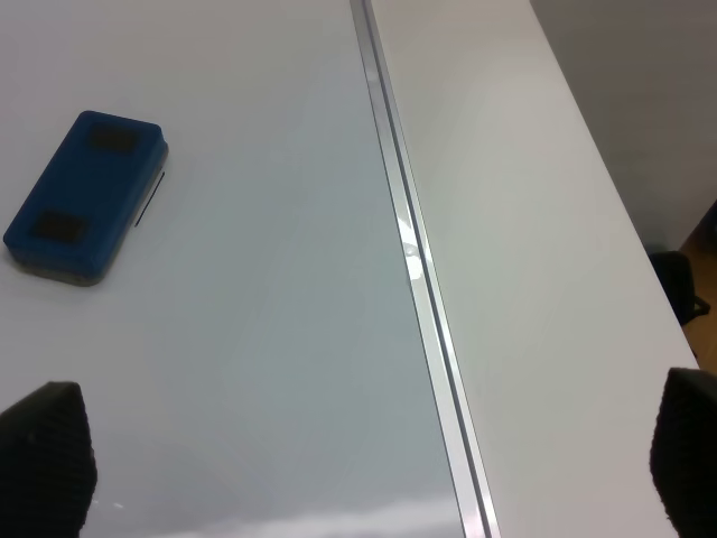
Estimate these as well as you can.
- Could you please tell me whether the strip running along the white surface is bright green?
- No, the strip is silvery.
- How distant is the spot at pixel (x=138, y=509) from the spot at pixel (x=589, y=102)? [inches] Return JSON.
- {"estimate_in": 33.5}
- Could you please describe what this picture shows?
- A blue block-like object with two dark patches rests on a glossy white surface beside a short dark line, with a metallic strip running along the surface and dark gripper fingers at the lower edges.
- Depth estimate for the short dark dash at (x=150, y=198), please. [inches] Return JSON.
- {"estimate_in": 18.1}
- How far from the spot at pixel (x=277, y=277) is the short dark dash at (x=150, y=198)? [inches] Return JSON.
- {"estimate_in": 4.4}
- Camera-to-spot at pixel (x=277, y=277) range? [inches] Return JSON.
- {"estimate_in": 16.7}
